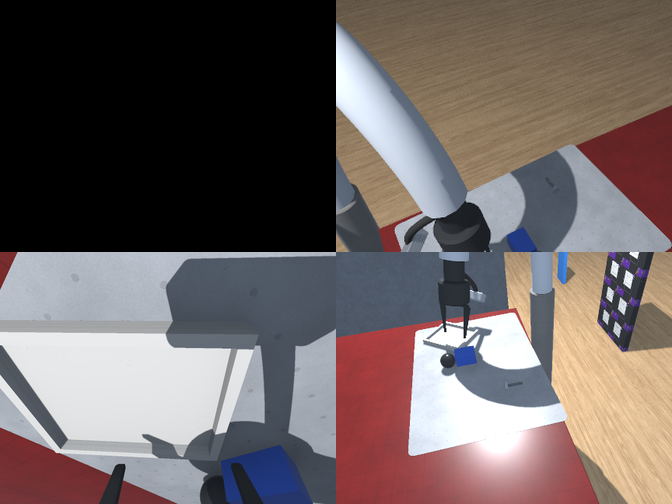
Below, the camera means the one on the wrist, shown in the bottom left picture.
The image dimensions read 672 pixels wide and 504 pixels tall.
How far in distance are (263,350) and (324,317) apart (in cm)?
2.6

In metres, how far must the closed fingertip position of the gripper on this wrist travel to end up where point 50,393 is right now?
0.093

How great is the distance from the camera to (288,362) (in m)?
0.096

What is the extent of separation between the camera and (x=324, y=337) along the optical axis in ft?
0.282

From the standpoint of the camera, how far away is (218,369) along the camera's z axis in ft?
0.323

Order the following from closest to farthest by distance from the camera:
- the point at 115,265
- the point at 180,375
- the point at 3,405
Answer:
the point at 115,265, the point at 180,375, the point at 3,405

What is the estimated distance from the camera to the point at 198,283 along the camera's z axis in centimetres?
7.4

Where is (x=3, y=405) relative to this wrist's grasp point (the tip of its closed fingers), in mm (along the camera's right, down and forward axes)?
(-126, -34, 22)

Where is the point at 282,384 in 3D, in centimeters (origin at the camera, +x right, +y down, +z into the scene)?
(6.5, 0.4, 10.6)

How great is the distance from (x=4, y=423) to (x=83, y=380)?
0.101 m

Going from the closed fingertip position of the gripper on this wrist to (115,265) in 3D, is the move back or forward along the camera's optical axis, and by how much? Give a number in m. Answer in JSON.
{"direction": "back", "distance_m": 0.041}

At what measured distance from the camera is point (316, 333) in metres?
0.085

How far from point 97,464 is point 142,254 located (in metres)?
0.197

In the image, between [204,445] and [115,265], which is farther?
[204,445]

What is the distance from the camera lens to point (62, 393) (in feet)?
0.389

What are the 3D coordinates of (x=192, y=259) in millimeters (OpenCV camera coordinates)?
(9, -44, 69)

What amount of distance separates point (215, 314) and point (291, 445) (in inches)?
5.11

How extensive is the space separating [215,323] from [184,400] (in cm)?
5.2

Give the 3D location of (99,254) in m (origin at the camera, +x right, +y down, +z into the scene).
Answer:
(-0.025, -0.046, 0.070)

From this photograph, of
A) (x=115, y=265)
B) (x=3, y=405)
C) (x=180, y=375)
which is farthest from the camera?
(x=3, y=405)

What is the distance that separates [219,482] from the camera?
6.87 inches

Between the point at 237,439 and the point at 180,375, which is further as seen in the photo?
the point at 237,439

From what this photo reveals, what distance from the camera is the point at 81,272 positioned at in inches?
2.92

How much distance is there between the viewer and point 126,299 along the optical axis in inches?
3.15

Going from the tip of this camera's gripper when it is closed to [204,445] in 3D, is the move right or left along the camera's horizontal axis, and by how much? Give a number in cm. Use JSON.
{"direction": "right", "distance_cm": 2.3}

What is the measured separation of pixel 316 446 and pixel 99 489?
24.8 centimetres
